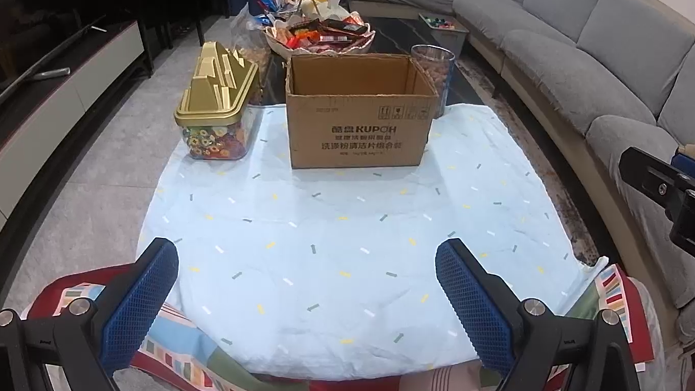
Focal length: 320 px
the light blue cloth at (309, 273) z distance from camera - 40.1 centimeters
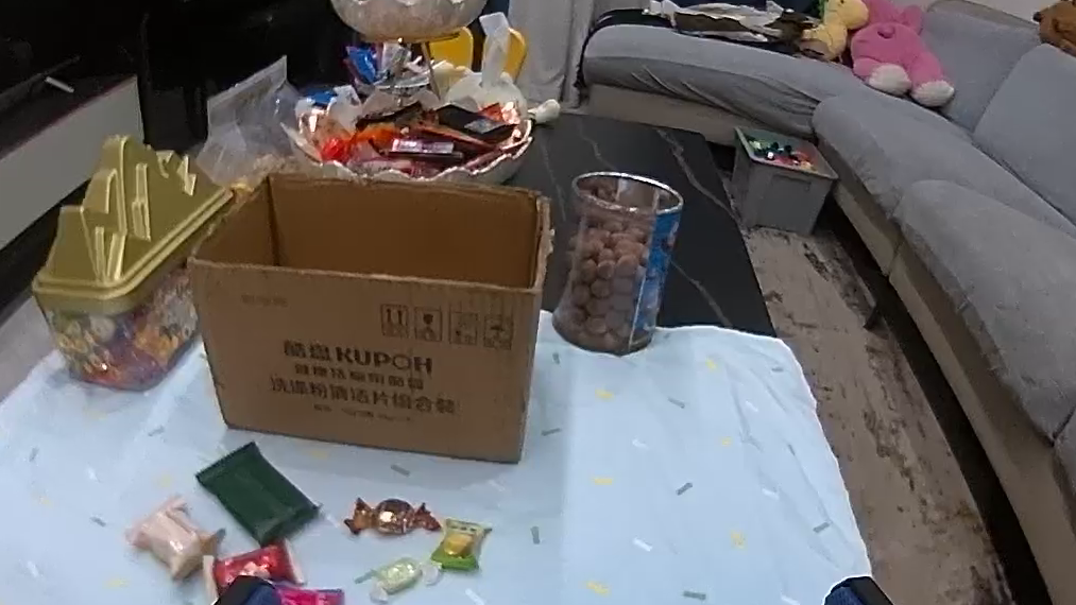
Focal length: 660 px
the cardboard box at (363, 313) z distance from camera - 39.2 centimeters
